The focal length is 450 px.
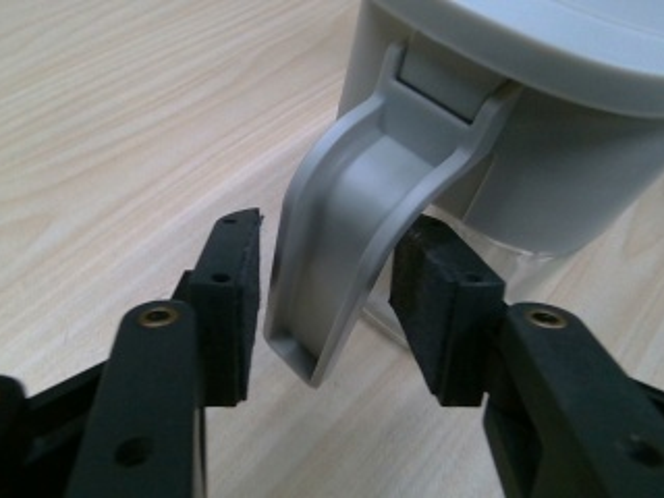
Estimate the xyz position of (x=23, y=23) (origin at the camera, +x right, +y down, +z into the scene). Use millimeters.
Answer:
(-174, -127, 240)

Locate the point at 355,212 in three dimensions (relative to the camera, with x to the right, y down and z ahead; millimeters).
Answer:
(4, -7, 83)

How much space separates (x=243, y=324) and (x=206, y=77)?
18.9cm

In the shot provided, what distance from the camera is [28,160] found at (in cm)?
18.5

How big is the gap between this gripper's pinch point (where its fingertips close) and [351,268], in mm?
26

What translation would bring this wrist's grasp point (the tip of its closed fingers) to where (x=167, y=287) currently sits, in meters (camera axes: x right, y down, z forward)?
(-0.062, 0.012, 0.048)

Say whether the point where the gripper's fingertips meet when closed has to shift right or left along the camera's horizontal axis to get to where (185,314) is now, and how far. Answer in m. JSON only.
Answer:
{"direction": "left", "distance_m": 0.025}

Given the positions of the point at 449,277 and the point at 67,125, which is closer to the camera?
the point at 449,277

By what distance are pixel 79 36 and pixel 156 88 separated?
66mm

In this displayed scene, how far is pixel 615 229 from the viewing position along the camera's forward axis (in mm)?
207

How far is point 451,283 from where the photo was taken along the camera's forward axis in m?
0.079

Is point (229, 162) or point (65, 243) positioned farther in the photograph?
point (229, 162)

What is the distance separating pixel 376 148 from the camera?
0.086 meters

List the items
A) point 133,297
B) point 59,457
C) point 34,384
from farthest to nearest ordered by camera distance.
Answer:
point 133,297, point 34,384, point 59,457

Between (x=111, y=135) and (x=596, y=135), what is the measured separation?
0.636 ft

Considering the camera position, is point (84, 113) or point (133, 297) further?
point (84, 113)

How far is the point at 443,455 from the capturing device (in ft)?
0.465

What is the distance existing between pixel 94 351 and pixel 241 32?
20.0 centimetres

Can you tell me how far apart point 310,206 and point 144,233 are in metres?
0.113

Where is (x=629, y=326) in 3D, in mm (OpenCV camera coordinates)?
(113, 30, 179)

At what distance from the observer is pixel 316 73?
0.801 ft

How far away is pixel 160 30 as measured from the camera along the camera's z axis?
0.251m

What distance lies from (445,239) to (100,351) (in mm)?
117

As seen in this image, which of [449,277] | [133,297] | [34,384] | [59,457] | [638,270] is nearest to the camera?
[59,457]

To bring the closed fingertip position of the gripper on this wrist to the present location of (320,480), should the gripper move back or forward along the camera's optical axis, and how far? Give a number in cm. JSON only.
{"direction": "forward", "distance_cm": 2.0}

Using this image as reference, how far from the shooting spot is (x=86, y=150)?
0.193 m

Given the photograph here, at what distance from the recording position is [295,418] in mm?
141
